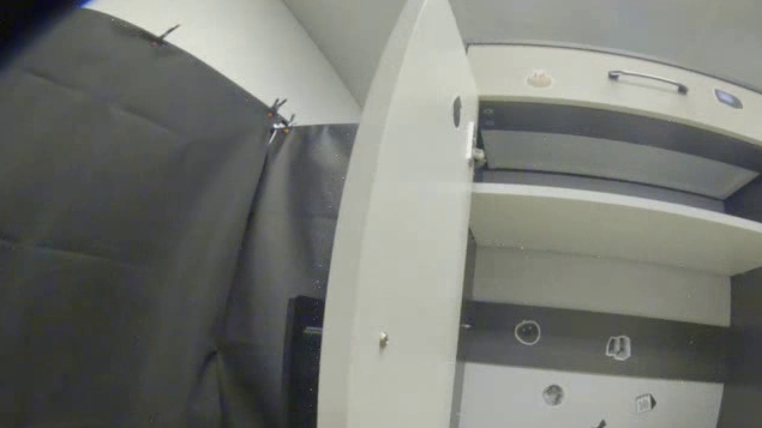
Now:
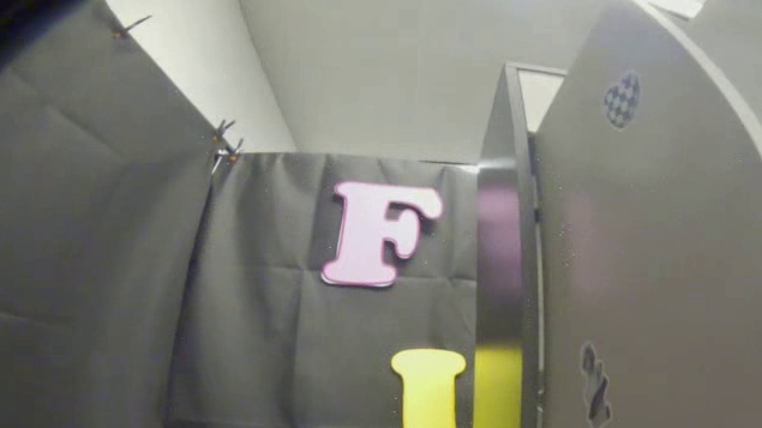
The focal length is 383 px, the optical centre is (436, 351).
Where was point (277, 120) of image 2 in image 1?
[340, 91]
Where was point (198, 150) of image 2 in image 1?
[255, 126]
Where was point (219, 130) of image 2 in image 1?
[272, 108]
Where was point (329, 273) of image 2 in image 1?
hidden
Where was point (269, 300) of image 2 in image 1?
[313, 245]
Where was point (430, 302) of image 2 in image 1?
hidden
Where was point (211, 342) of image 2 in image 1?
[263, 279]
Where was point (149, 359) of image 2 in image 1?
[209, 292]
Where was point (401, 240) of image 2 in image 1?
hidden
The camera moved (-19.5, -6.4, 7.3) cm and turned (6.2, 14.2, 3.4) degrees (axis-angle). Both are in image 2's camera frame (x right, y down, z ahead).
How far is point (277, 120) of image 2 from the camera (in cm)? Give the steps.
In image 1: (340, 91)
Lens distortion: too large to triangulate
Depth by eye ≈ 173.6 cm
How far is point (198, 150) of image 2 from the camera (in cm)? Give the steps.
In image 1: (255, 126)
Lens distortion: too large to triangulate
Depth by eye ≈ 73.6 cm
